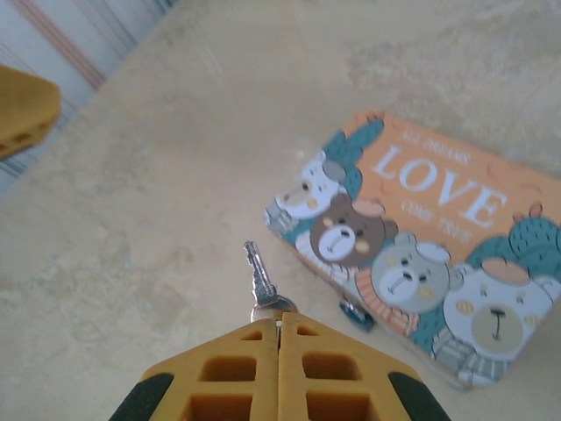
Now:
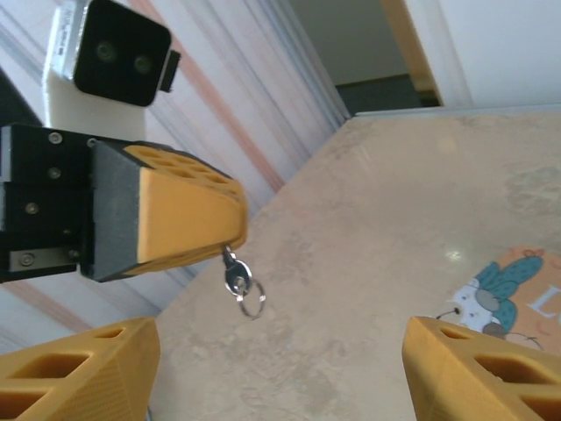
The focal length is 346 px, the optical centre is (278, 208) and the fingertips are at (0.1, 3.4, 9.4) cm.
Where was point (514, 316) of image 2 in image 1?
[359, 182]
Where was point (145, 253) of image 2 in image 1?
out of view
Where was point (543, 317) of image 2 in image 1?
[385, 179]
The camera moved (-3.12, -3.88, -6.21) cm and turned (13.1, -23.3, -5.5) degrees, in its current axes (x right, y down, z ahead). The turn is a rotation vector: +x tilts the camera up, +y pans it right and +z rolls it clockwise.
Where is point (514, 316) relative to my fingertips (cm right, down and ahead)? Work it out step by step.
Same point in image 1: (359, 182)
Lens distortion: small
Corrected for the turn = (359, 182) rotated by (-13.1, 23.3, 5.5) degrees = (535, 283)
Parallax in y = 283 - 316 = -33 px
Pixels from centre = 283 - 208 = 75 px
Depth = (focal length × move down - pixels from centre × move ahead) / parallax = (346 × (-3.88) - 75 × (-6.21)) / (-33) = (-1342.48 - (-465.75)) / (-33) = -876.73 / (-33) = 26.6 cm
Right of the camera ≈ 18.4 cm
Down from the camera ≈ 8.3 cm
From the fingertips = (right, down, depth) - fingertips = (18.4, 8.3, 26.6) - (0.1, 3.4, 9.4) = (18.3, 4.9, 17.2) cm
Would the fingertips close on that exact spot? no
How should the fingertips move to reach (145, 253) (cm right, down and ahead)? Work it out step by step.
Same point in image 1: out of view, so can't triangulate
Depth by eye ≈ 12.5 cm
Right of the camera = (x - centre x) × depth / focal length = (145 - 278) × 12.5 / 346 = -4.8 cm
Down from the camera = (y - centre y) × depth / focal length = (253 - 208) × 12.5 / 346 = 1.6 cm
From the fingertips = (right, down, depth) - fingertips = (-4.8, 1.6, 12.5) - (0.1, 3.4, 9.4) = (-4.9, -1.8, 3.1) cm
Would the fingertips close on that exact spot? no
